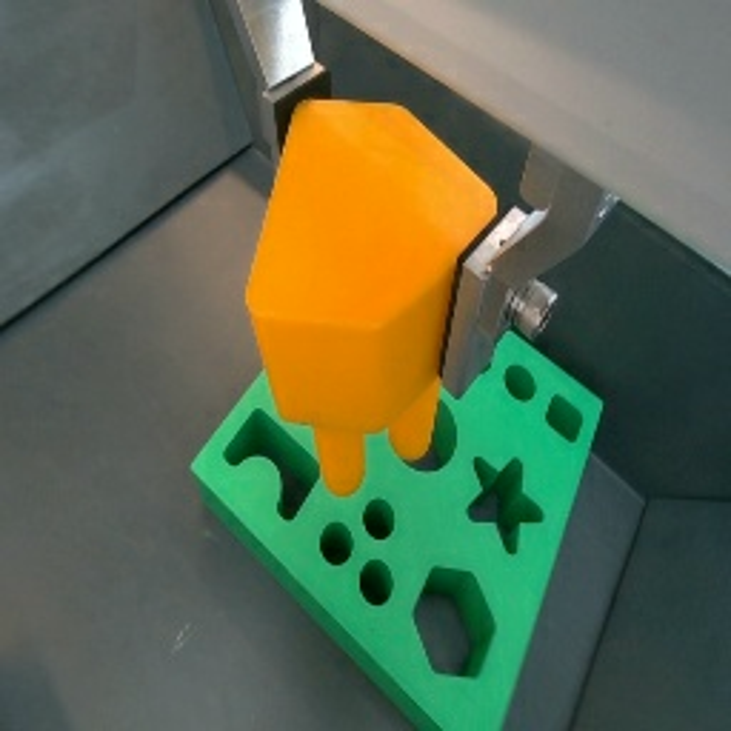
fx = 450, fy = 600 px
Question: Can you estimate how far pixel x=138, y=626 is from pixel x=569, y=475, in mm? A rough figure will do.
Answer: 319

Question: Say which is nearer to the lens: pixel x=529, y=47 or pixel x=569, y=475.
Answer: pixel x=529, y=47

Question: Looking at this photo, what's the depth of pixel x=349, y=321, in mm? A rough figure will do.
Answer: 105

